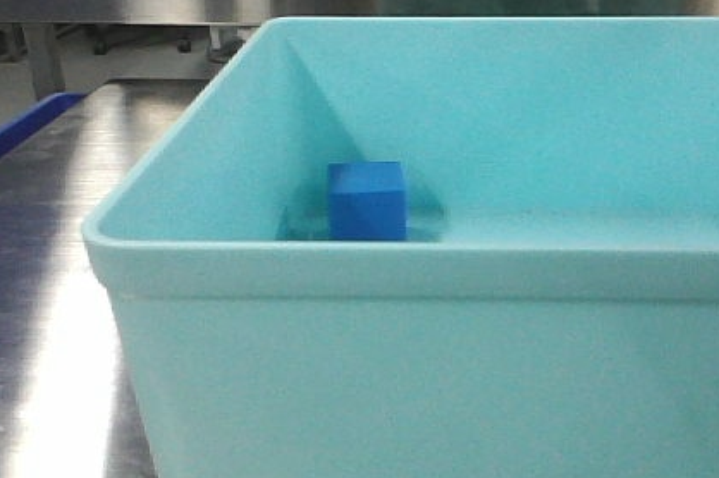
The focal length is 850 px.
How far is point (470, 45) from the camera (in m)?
0.41
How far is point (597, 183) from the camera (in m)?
0.43
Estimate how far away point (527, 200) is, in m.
0.43
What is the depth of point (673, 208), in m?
0.43
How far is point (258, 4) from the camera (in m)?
0.63
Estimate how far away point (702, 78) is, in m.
0.41
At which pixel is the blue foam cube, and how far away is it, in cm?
(368, 200), 37.6 cm
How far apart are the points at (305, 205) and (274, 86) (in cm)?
6.3
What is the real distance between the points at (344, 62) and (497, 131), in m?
0.08
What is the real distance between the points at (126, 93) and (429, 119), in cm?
33.6
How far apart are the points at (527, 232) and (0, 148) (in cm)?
110.6
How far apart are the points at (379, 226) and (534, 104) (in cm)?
10.0
